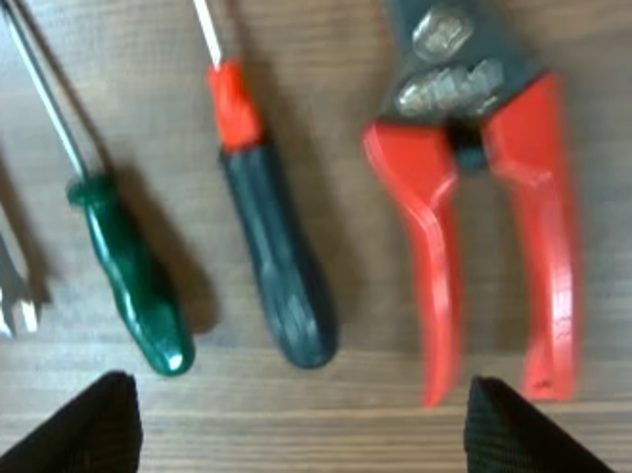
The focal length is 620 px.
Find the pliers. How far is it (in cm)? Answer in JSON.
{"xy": [472, 113], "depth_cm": 16.2}
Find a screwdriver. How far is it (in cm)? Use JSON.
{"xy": [136, 272], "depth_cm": 19.6}
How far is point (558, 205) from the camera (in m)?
0.161
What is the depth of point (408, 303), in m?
0.200
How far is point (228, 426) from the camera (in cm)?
23.3
